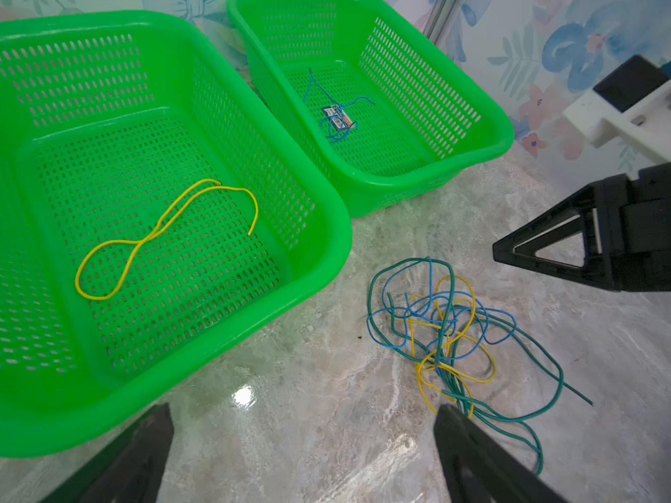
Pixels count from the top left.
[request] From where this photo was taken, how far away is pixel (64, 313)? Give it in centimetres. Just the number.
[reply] 21.6
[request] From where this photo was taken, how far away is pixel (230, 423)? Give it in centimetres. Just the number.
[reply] 22.4
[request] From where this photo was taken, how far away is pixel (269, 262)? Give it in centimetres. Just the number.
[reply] 29.9
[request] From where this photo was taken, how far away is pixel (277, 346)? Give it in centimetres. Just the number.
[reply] 26.2
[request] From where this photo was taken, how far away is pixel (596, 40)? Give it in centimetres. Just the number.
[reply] 47.5
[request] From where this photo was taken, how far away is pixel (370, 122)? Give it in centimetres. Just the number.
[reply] 46.8
